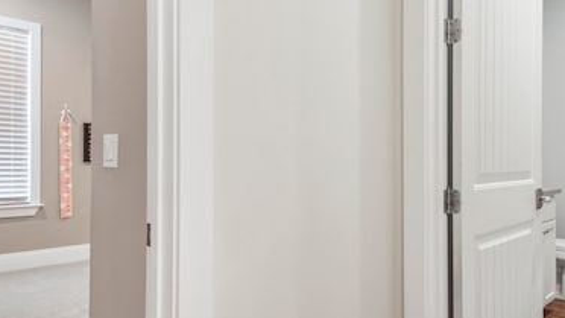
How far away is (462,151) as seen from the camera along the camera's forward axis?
62.1 inches

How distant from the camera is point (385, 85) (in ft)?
5.45

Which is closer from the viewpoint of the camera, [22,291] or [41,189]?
[22,291]

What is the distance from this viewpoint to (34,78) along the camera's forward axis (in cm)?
496

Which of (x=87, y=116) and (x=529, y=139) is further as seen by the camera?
(x=87, y=116)

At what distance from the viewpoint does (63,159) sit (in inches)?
201

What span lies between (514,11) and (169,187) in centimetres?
167

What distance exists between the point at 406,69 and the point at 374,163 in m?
0.37

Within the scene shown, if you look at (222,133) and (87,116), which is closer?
(222,133)

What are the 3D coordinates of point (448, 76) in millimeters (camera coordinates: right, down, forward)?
(612, -300, 1630)

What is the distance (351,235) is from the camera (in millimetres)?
1538

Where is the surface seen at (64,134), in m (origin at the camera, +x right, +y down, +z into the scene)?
(-2.28, -0.25, 5.09)

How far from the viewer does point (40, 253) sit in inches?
196

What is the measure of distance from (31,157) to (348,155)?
4393mm

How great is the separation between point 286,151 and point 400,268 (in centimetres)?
70

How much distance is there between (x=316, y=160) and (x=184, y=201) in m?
0.48

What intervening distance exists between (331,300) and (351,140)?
0.53 metres

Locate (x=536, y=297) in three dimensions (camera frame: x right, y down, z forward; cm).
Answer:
(123, 67, 209)

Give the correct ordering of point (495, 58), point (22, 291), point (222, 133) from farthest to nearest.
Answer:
point (22, 291) → point (495, 58) → point (222, 133)

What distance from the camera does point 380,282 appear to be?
64.4 inches

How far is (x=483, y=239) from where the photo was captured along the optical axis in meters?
1.69

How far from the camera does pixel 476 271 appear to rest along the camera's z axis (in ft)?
5.39

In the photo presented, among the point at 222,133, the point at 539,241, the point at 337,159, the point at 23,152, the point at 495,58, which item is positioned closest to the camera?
the point at 222,133
